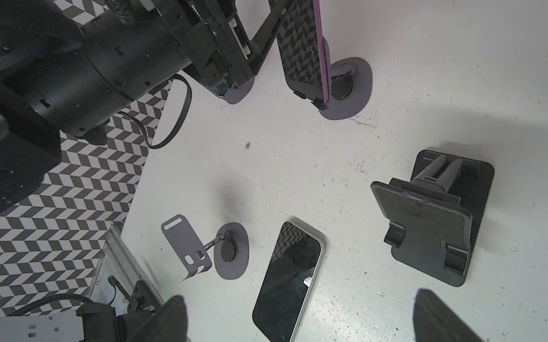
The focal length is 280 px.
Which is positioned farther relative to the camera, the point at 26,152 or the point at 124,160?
the point at 124,160

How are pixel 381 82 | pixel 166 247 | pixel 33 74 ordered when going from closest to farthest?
pixel 33 74
pixel 381 82
pixel 166 247

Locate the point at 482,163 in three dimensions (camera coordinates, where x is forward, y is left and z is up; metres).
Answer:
(0.245, -0.195, 0.007)

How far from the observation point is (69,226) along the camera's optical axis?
694 millimetres

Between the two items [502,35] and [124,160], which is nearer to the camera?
[502,35]

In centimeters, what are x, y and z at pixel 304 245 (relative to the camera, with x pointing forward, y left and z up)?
(36.0, -4.2, -9.1)

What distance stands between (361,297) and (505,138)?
21.4 centimetres

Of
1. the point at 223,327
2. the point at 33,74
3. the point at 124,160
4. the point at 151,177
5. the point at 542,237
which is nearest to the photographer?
the point at 33,74

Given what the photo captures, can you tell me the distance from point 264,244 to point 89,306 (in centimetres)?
31.4

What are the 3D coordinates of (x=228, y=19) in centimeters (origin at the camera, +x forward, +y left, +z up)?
(17.5, 2.8, 9.3)

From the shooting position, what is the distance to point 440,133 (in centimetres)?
28.3

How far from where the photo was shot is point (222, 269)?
46.0 centimetres

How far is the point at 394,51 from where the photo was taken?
327mm

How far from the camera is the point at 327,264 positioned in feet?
1.13

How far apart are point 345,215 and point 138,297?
461mm

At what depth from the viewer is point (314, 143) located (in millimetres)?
384

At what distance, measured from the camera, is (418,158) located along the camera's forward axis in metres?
0.29

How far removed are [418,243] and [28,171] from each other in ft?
1.07

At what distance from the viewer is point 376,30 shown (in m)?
0.35

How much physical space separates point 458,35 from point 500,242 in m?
0.21

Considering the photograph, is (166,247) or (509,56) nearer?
(509,56)

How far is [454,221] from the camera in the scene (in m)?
0.18
